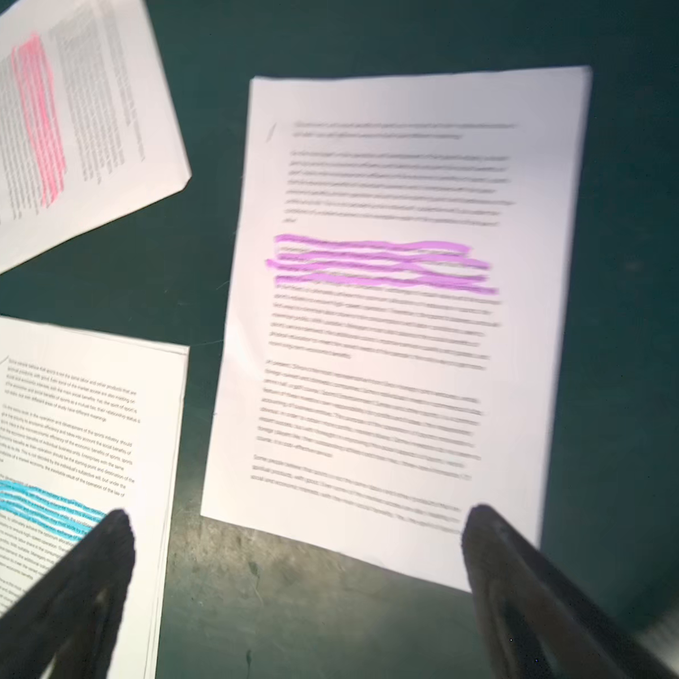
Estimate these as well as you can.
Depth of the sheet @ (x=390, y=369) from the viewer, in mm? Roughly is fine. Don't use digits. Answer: Two hundred fifty millimetres
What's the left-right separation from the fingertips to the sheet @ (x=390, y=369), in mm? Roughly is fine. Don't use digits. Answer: Right by sixty-three millimetres
